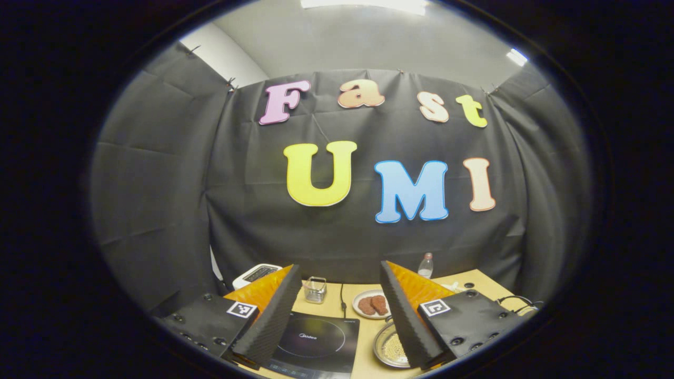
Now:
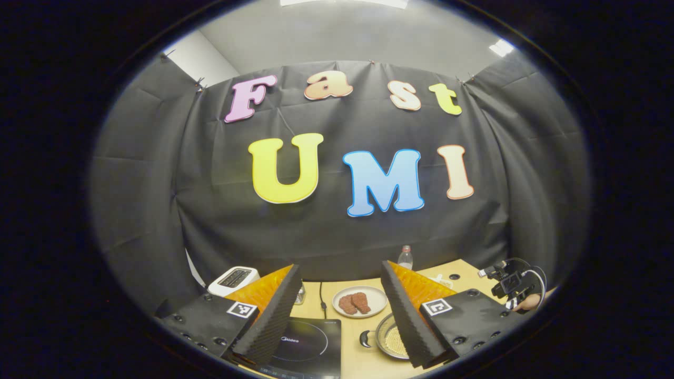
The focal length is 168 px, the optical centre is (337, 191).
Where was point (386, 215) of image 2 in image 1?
[412, 223]
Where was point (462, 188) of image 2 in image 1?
[484, 200]
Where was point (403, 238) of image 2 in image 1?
[425, 246]
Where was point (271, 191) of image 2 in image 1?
[305, 194]
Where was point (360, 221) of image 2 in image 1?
[386, 228]
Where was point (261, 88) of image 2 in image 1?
[295, 93]
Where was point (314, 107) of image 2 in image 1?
[348, 115]
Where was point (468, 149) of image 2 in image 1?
[492, 162]
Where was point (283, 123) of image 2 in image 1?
[318, 130]
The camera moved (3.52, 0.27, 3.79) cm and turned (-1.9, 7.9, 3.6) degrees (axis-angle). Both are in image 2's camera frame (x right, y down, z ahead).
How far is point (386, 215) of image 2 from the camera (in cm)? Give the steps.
Same point in image 1: (412, 223)
Lens distortion: too large to triangulate
Depth ≈ 71.7 cm
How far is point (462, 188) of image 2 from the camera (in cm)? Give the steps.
Same point in image 1: (484, 200)
Lens distortion: too large to triangulate
Depth ≈ 71.9 cm
